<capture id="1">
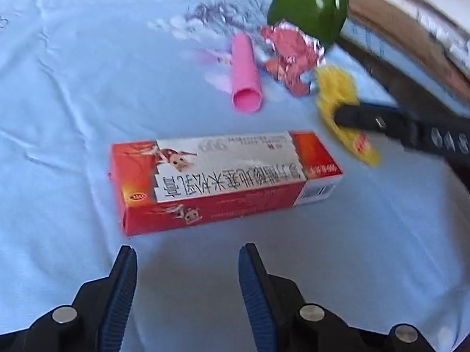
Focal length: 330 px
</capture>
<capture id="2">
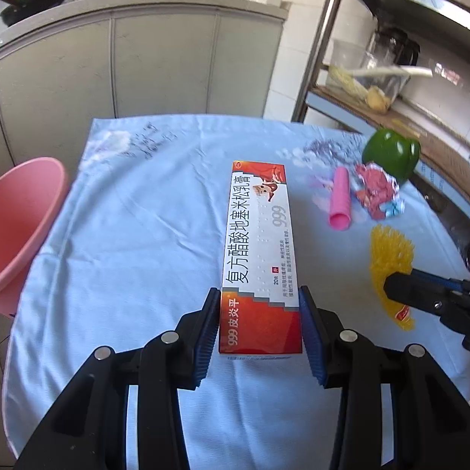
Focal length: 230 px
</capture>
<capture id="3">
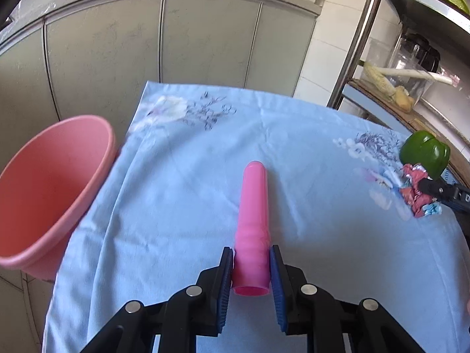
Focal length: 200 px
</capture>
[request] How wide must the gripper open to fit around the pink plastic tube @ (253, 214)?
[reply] 2.1 cm
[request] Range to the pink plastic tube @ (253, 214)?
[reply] 13.4 cm
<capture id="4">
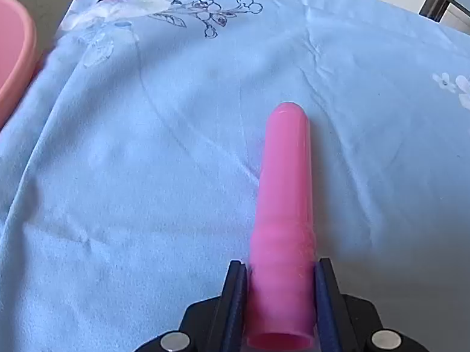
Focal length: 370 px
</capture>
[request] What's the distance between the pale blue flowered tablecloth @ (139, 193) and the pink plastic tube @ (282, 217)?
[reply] 5.9 cm
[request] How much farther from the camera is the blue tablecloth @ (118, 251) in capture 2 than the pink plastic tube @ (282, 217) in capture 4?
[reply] 4.3 cm
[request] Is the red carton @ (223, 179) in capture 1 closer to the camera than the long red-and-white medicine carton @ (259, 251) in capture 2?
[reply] no
